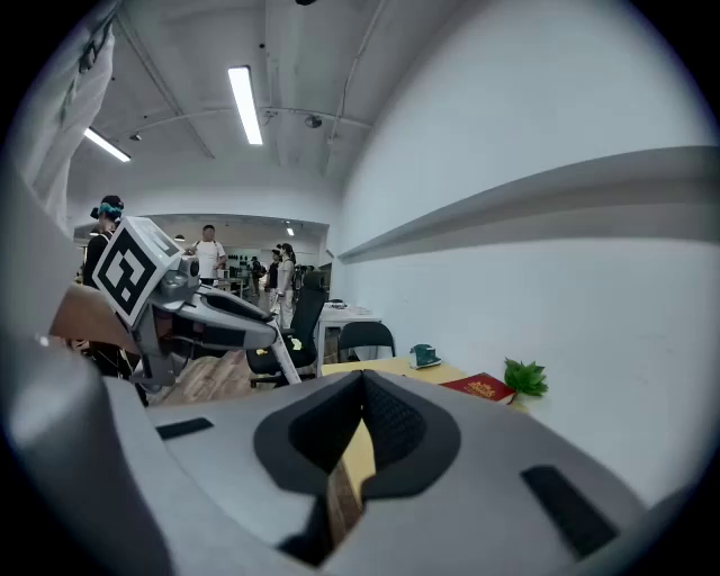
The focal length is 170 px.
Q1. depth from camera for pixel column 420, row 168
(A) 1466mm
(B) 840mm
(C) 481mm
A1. B

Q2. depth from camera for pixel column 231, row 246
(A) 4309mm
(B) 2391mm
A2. A

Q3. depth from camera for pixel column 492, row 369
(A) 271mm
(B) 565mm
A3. B

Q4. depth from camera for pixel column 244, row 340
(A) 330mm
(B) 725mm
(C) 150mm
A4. C

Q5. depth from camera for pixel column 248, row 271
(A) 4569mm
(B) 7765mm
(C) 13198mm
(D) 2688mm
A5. A

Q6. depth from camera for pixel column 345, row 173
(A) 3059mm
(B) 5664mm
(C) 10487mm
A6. A

